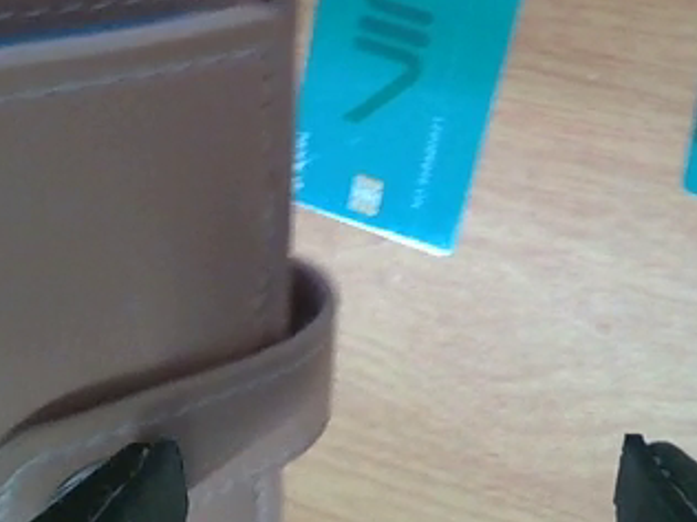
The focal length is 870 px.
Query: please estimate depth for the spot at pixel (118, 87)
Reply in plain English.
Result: Estimated at 8.3 cm.
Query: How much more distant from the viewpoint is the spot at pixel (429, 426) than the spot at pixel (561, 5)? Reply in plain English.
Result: Just about 5.9 cm.
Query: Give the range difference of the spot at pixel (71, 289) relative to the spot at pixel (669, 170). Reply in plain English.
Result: I'd say -11.9 cm.
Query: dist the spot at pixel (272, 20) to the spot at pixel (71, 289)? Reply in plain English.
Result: Straight line: 3.4 cm.
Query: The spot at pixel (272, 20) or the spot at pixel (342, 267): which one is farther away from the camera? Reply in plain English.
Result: The spot at pixel (342, 267), by depth.
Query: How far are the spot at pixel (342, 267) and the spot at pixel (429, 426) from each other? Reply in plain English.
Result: They're about 5.4 cm apart.
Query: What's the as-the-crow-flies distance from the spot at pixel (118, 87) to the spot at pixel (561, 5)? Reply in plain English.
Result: Best guess: 15.0 cm.
